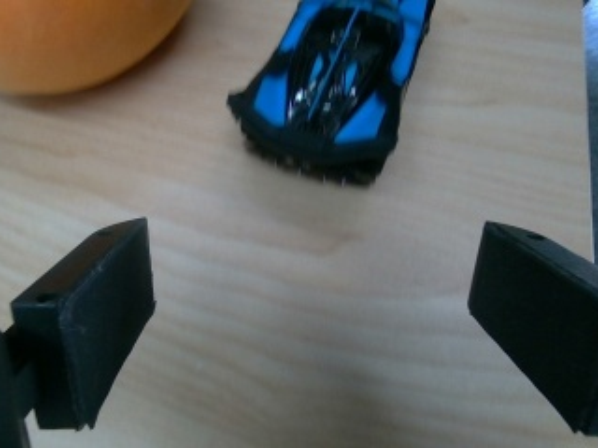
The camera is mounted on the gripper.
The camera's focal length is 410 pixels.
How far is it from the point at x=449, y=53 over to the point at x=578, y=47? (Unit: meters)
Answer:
0.070 metres.
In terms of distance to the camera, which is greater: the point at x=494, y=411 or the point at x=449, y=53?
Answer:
The point at x=449, y=53.
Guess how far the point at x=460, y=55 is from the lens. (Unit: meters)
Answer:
0.225 metres.
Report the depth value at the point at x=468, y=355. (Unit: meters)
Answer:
0.146 metres.
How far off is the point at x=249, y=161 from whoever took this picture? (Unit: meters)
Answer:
0.185 metres.
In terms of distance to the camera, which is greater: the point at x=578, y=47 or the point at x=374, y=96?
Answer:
The point at x=578, y=47.
